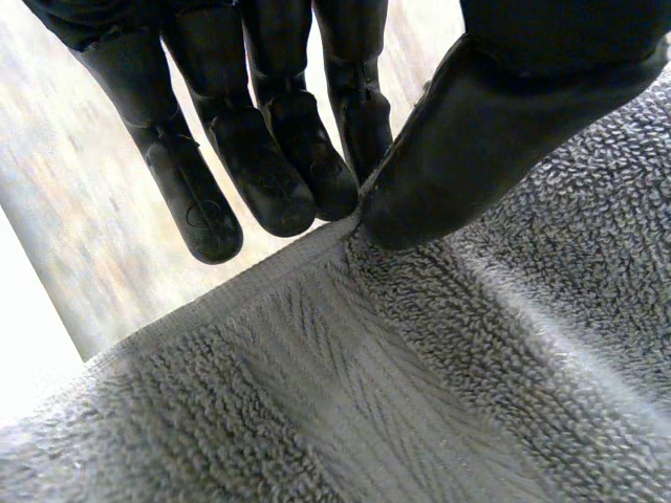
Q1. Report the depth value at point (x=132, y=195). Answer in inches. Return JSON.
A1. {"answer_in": 21.3}

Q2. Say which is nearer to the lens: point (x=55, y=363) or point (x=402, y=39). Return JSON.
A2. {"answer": "point (x=55, y=363)"}

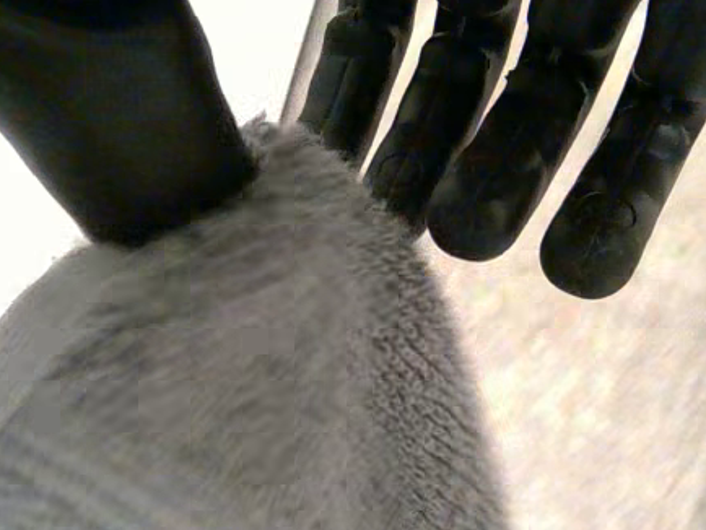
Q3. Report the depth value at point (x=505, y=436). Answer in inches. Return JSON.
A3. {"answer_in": 23.6}

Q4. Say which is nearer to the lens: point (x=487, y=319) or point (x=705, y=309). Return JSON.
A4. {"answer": "point (x=705, y=309)"}

